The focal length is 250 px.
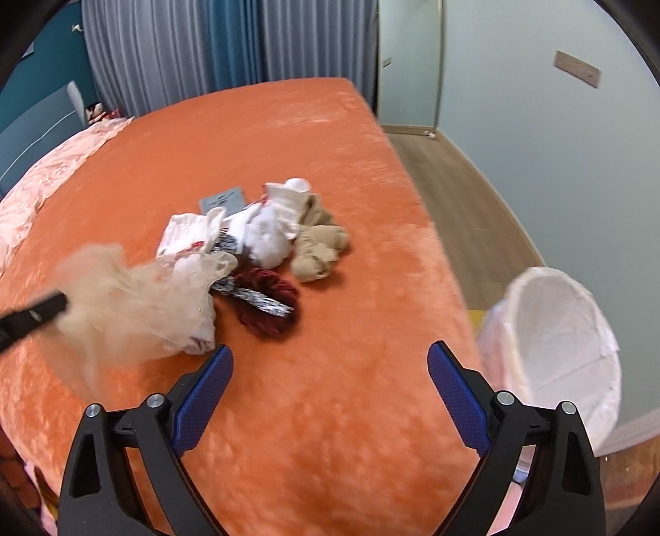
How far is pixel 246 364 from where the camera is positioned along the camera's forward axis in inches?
8.81

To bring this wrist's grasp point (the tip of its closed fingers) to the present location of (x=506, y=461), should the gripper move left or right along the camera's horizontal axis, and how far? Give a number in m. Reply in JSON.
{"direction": "right", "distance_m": 0.043}

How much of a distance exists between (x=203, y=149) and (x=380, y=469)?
2.328 ft

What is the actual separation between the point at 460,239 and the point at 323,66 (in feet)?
4.975

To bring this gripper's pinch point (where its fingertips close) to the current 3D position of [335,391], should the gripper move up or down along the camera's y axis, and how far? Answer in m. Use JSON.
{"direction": "down", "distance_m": 0.063}

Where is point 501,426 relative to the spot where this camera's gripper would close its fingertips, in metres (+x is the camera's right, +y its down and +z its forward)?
(0.049, 0.007, -0.076)

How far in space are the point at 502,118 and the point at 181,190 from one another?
146.2cm

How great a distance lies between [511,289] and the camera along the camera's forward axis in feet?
0.764

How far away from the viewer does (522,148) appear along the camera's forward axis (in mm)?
856

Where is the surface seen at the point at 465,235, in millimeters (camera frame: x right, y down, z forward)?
(606, -186, 1028)

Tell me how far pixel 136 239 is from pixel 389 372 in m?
0.428

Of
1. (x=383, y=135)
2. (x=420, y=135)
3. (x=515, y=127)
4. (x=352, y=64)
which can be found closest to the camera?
(x=383, y=135)

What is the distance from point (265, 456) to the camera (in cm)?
17.0

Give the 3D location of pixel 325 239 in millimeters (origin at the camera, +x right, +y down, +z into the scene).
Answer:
(-6, -42, 281)

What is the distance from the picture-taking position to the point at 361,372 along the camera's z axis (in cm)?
21.7

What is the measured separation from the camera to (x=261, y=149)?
1.616 feet

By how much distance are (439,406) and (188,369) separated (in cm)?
24.3

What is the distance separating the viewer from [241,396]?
20.4 centimetres

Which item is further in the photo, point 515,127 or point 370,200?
point 515,127

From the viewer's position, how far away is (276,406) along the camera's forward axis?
0.653 ft

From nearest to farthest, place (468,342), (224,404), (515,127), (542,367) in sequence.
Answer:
(224,404), (468,342), (542,367), (515,127)

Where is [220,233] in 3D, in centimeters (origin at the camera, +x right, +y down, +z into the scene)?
(-12.4, -5.0, 26.7)

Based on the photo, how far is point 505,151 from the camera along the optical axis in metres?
0.992

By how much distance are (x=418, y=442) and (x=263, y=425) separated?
0.133 m

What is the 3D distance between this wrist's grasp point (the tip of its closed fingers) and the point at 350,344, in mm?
110

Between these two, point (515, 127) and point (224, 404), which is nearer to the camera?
point (224, 404)

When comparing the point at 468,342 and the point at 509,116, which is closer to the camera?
the point at 468,342
